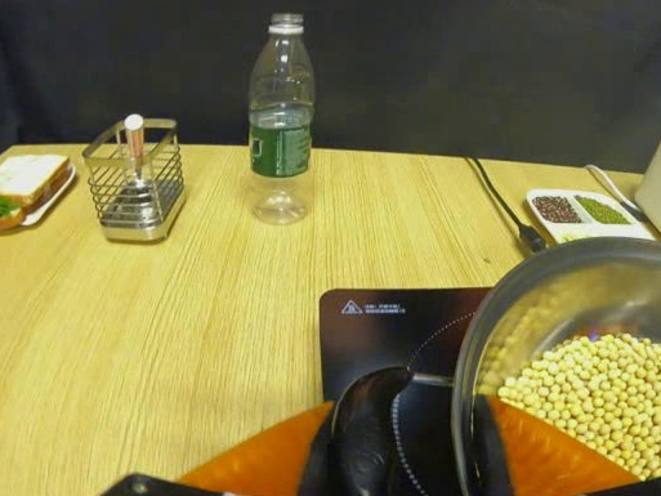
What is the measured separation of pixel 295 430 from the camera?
128mm

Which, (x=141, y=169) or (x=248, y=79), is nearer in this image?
(x=141, y=169)

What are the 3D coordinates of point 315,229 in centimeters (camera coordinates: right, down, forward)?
(-1.5, -2.0, 39.9)

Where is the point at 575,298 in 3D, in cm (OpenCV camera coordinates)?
(14.2, 3.7, 21.1)

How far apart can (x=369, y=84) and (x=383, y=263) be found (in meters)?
0.38

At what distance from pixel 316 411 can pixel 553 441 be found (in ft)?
0.28

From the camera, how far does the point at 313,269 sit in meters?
0.35

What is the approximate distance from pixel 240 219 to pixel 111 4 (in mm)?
478

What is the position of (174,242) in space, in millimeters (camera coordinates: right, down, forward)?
(-150, -3, 376)

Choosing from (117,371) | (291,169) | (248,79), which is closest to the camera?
(117,371)

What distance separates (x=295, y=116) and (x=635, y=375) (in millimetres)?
356

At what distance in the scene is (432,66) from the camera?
56.1 cm

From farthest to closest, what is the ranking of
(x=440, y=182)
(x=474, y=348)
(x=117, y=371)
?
(x=440, y=182) → (x=117, y=371) → (x=474, y=348)

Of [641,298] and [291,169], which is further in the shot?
[291,169]

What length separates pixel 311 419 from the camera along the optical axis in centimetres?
13.8

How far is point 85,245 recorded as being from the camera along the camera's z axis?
0.36 m

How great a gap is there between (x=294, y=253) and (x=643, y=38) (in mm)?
690

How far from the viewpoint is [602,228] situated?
0.38 m

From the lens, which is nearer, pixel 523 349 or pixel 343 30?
pixel 523 349

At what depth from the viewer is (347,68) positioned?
57.0cm

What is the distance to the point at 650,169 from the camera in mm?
419

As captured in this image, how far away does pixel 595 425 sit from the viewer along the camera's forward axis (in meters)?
0.17

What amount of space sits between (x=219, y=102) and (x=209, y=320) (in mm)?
455
